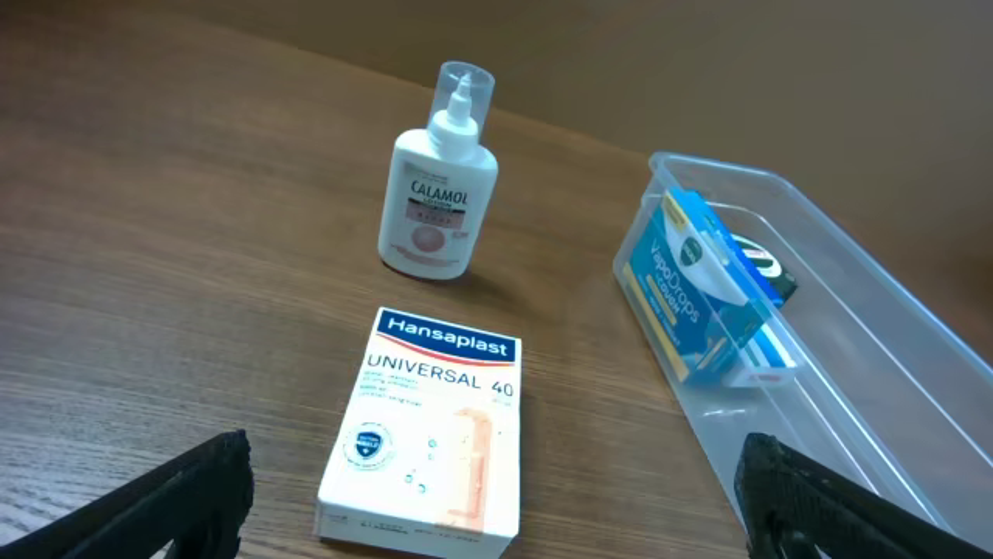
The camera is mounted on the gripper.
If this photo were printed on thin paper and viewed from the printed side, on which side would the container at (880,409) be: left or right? Right.
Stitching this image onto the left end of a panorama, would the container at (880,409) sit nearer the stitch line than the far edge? Yes.
